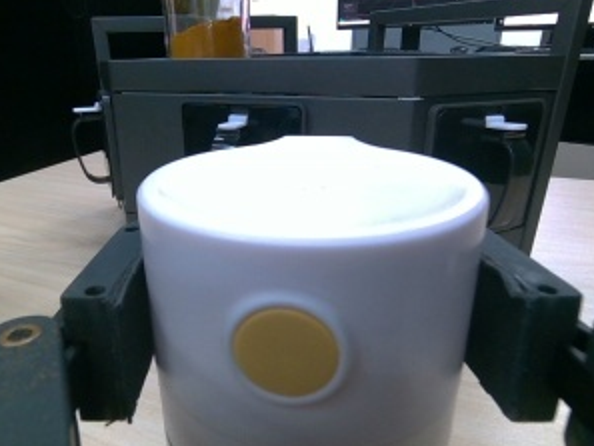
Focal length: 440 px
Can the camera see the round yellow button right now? Yes.
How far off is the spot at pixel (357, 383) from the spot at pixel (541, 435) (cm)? About 17.2 cm.
